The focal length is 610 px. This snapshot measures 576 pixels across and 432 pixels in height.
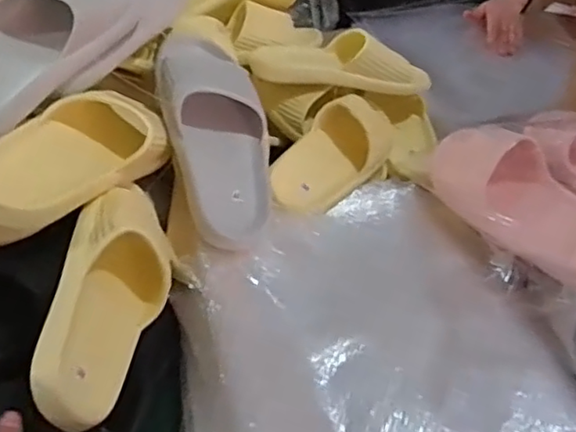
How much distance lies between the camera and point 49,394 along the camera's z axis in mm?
466

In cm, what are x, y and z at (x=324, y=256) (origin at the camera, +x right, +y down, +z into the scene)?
(4.2, 4.3, 66.0)

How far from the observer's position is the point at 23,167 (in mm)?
537

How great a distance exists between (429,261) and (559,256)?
0.134 metres

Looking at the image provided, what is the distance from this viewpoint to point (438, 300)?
61.1 centimetres

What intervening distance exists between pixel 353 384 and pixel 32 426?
0.267 meters

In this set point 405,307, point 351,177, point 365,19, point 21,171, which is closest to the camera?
point 21,171

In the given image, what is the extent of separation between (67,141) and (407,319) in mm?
368

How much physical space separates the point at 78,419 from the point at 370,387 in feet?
0.800

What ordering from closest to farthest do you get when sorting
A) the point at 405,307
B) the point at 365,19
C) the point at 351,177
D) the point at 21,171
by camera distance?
the point at 21,171 → the point at 405,307 → the point at 351,177 → the point at 365,19

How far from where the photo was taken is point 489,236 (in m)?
0.615

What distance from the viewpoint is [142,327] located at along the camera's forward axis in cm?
56.9

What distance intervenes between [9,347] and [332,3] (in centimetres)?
96.7

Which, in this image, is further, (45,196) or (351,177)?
(351,177)

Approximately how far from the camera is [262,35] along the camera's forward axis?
0.837 meters

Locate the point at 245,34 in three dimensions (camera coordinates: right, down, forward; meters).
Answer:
(-0.055, -0.246, 0.824)

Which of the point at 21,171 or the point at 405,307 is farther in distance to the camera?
the point at 405,307

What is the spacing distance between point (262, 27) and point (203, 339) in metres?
0.463

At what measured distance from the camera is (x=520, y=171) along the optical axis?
0.597 m

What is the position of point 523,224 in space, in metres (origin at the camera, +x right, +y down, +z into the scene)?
(0.239, 0.008, 0.592)

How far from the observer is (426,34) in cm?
104.9

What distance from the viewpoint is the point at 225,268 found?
0.596 meters
